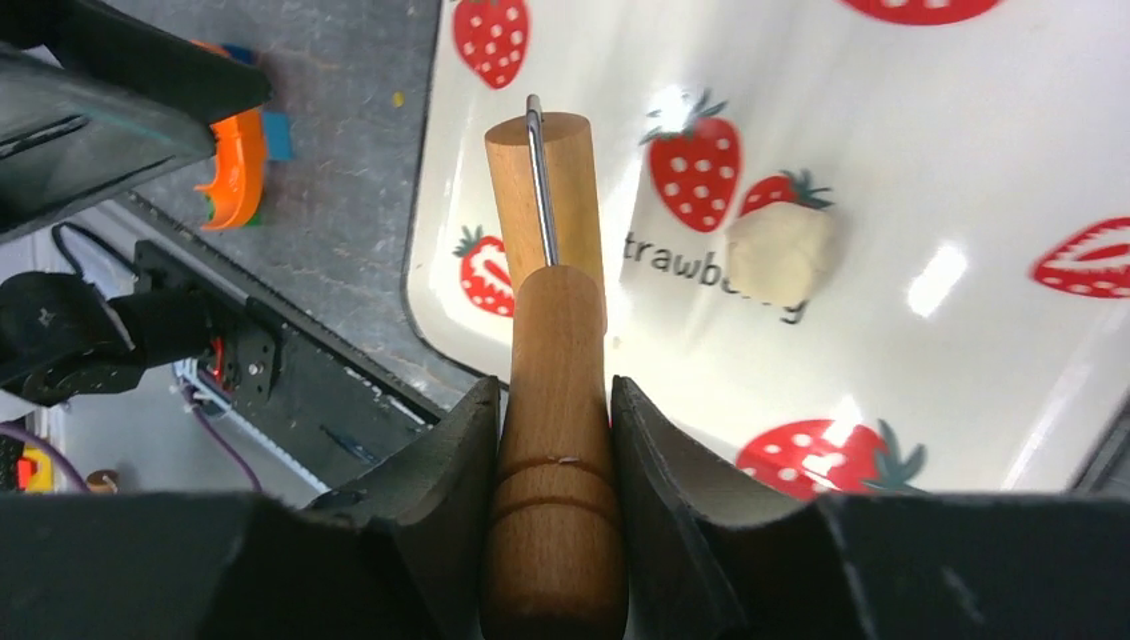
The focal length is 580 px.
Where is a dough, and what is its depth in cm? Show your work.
Pixel: (778, 239)
Opposite edges: (728, 245), (828, 261)
Apparent span = √((828 - 728)² + (261 - 245)²) = 101 px
Physical span ≈ 4.2 cm
Depth = focal length · physical span / apparent span = 580 · 4.2 / 101 = 24.1 cm
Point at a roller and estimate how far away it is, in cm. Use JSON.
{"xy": [555, 572], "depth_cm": 10.0}
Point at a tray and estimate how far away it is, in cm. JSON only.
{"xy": [936, 380], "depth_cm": 25.2}
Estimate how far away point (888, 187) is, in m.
0.245
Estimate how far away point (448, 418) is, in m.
0.113
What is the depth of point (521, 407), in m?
0.134
